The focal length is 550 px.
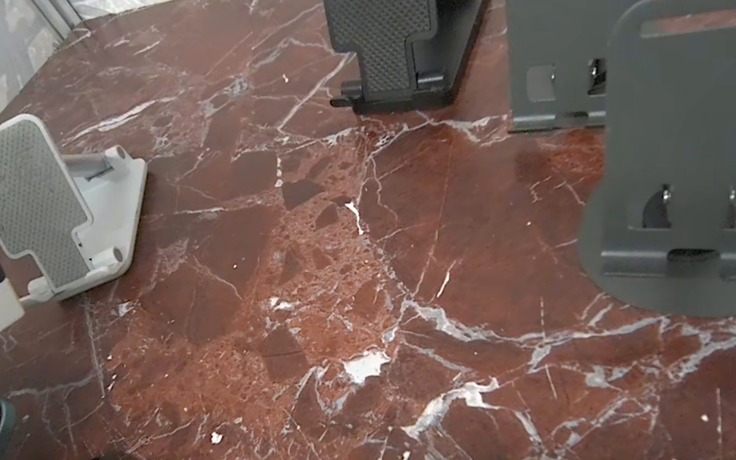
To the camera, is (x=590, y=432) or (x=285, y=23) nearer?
(x=590, y=432)

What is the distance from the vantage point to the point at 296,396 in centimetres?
25.3

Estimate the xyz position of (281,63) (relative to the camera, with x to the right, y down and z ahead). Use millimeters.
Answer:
(-70, -121, 456)

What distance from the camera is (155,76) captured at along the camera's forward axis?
1.740ft

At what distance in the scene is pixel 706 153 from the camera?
0.182 metres

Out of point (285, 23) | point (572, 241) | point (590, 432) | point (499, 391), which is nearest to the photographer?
point (590, 432)

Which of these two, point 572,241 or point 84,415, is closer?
point 572,241

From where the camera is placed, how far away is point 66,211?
1.098 ft

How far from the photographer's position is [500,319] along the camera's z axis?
24.2 cm

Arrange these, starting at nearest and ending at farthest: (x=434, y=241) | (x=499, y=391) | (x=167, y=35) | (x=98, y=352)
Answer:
1. (x=499, y=391)
2. (x=434, y=241)
3. (x=98, y=352)
4. (x=167, y=35)

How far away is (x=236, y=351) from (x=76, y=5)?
2.151 ft

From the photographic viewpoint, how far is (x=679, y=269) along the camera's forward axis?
0.651 feet

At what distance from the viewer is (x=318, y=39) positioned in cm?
45.8

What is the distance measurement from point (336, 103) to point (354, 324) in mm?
142

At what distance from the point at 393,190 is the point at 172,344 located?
148mm

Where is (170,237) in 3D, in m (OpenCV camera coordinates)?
(-0.132, 0.006, 0.365)

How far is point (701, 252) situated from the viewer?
0.645 feet

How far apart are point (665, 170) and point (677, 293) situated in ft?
0.191

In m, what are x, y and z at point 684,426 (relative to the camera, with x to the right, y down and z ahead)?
(0.109, 0.064, 0.190)

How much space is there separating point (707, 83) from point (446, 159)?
15.5cm

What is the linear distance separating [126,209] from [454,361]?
0.865 feet

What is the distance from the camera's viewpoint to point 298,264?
1.006 feet

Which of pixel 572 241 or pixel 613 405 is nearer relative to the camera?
pixel 613 405
